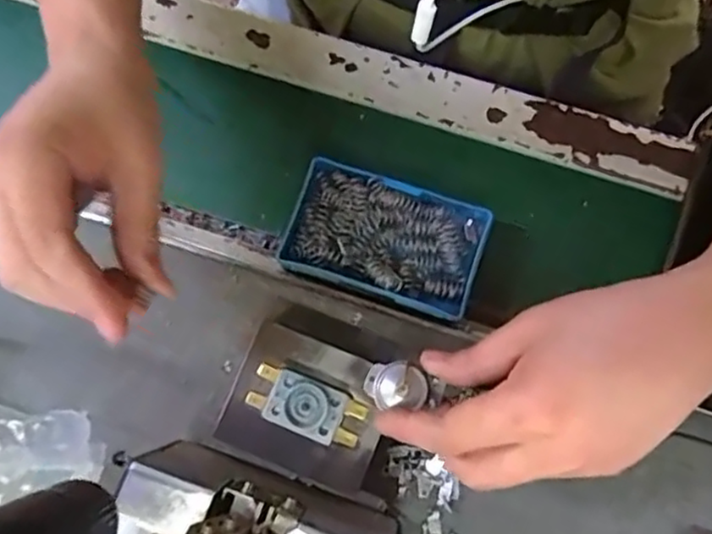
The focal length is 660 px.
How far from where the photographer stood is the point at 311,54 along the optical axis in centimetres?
43.4

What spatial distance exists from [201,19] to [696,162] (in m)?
0.335

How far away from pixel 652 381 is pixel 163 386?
10.07 inches

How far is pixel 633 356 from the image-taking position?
0.837 feet

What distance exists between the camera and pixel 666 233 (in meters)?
0.398

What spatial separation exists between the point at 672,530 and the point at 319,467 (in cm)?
19.1

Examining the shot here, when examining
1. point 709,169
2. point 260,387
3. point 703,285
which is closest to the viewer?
point 703,285

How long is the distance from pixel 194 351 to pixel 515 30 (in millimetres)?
286

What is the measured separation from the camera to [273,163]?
427 mm

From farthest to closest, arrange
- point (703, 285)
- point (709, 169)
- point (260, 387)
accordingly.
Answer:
point (709, 169) → point (260, 387) → point (703, 285)

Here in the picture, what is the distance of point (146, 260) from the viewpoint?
0.275 metres

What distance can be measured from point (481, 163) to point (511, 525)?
21.8cm

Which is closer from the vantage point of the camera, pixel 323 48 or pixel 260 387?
pixel 260 387

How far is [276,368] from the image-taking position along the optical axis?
34.8 cm

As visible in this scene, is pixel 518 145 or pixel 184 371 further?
pixel 518 145

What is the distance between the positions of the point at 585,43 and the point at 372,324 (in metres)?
0.239

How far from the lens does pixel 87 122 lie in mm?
268

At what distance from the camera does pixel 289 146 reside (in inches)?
16.87

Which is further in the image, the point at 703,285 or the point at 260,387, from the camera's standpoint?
the point at 260,387

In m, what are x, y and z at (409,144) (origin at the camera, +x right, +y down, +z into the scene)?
(0.035, -0.082, 0.432)

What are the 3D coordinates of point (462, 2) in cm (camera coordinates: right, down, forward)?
(6.7, -16.8, 40.6)

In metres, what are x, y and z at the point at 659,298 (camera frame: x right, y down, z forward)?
(0.126, 0.013, 0.268)

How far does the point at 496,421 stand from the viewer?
27.0 cm
